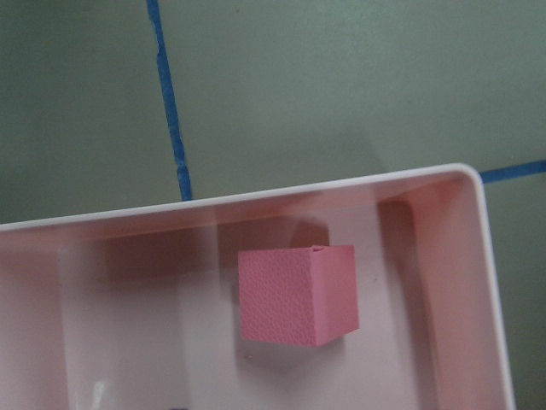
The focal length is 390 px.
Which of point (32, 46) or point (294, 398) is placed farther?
point (32, 46)

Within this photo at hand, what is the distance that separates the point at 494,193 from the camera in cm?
33.0

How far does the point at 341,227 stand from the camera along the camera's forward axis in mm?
331

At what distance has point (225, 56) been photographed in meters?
0.350

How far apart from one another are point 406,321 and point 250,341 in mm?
129

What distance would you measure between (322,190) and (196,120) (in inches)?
6.28

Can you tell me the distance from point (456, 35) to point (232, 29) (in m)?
0.196

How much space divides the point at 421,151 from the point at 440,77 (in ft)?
0.221

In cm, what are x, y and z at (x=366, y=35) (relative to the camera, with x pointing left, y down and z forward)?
(-8.1, -14.8, 34.6)

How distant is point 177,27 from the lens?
35.5cm

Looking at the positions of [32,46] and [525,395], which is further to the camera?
[32,46]

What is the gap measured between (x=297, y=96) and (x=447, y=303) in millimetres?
206

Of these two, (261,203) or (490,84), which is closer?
(261,203)

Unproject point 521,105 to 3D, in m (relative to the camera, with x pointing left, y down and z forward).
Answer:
(-0.211, -0.084, 0.335)

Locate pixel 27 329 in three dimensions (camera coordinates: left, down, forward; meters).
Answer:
(0.187, 0.095, 0.298)

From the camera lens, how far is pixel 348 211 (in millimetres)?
332

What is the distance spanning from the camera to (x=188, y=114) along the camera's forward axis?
348 mm

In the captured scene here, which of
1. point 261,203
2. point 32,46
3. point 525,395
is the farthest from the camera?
point 32,46

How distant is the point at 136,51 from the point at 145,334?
0.813 feet

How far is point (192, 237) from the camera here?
33.6 cm

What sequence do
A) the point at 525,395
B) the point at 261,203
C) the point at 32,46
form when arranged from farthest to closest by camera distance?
the point at 32,46, the point at 525,395, the point at 261,203

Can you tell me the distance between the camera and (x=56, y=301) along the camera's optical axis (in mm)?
333

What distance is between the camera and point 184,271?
0.334 meters
